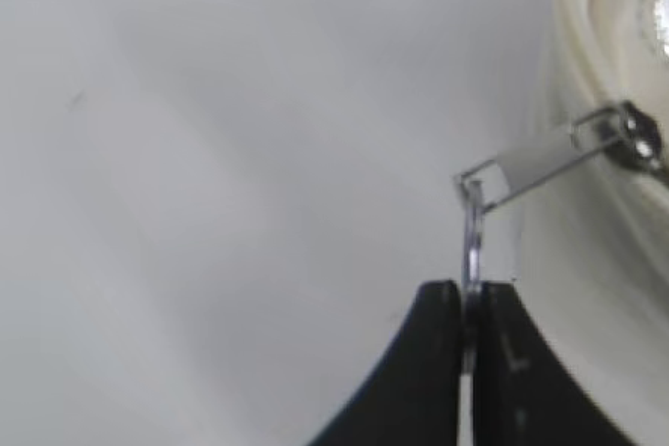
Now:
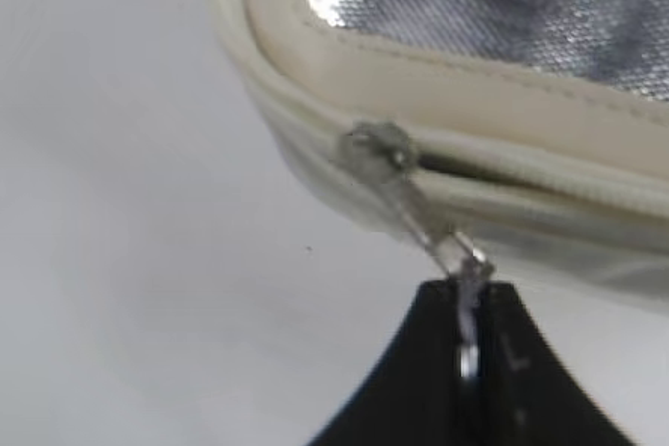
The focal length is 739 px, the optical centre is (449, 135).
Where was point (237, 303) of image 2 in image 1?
hidden
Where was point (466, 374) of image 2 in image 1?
moved
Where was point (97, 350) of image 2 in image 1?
[271, 312]
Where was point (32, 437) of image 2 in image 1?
[182, 384]
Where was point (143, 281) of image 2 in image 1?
[333, 257]
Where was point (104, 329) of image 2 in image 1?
[283, 293]
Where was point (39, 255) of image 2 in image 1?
[234, 205]
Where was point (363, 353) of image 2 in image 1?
hidden
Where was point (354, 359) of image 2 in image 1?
hidden
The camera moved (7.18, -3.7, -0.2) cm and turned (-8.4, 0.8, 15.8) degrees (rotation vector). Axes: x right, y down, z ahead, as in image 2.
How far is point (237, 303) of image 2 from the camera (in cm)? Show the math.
Same point in image 1: hidden, so can't triangulate
Depth ≈ 25.5 cm
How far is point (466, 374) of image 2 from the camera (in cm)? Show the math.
Same point in image 1: it moved, so can't triangulate
Depth ≈ 10.6 cm
